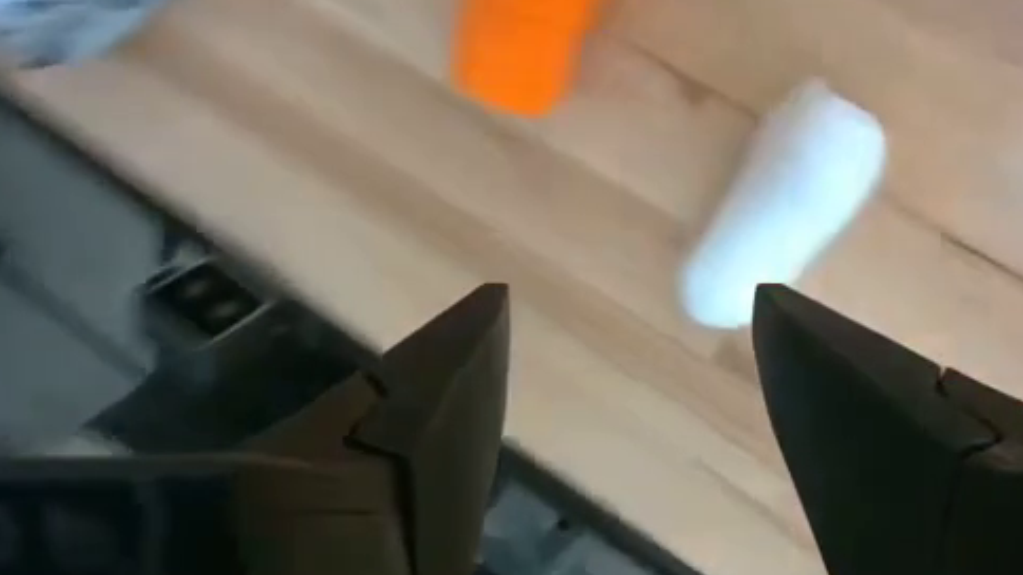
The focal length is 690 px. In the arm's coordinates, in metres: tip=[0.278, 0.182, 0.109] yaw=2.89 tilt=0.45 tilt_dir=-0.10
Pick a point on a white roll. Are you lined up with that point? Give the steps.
White roll: pixel (808, 176)
Where the gripper would land: (795, 115)
Offset right in the image ≈ 0.008 m
Offset up in the image ≈ -0.015 m
Image right, in the arm's axes = (cos(yaw), sin(yaw)) = (cos(2.89), sin(2.89)) = (-0.969, 0.249)
Image up, in the arm's axes = (-sin(yaw), cos(yaw)) = (-0.249, -0.969)
Move = offset right × image right + offset up × image up = 0.008 × (-0.969, 0.249) + (-0.015) × (-0.249, -0.969) = (-0.004, 0.017) m
Goal = tip + move = (0.278, 0.182) + (-0.004, 0.017) = (0.274, 0.199) m
Length of the move = √((-0.004)² + 0.017²) = 0.017 m
Lined up (within 0.02 m)? 0.017 < 0.02, so yes
